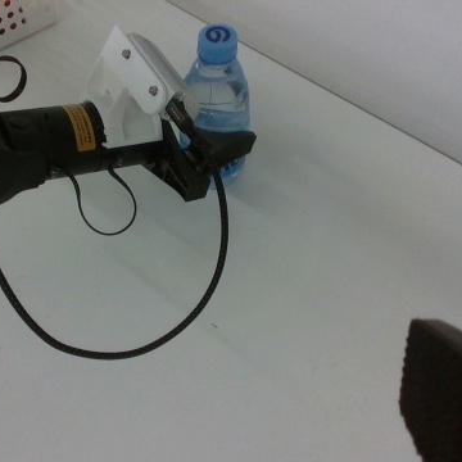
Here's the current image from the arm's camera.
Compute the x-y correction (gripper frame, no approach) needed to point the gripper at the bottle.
3.5 cm to the right / 2.7 cm up
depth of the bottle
48.3 cm
